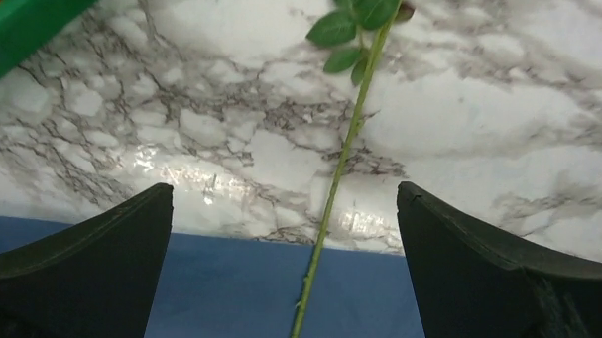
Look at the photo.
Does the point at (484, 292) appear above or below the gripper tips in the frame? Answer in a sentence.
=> The point at (484, 292) appears below the gripper tips in the frame.
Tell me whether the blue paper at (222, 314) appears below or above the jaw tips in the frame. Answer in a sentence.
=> The blue paper at (222, 314) appears below the jaw tips in the frame.
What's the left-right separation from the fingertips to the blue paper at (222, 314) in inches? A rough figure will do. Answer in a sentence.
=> The lateral offset of the blue paper at (222, 314) from the gripper fingertips is 2 inches to the left.
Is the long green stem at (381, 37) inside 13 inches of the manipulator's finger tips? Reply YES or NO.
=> YES.
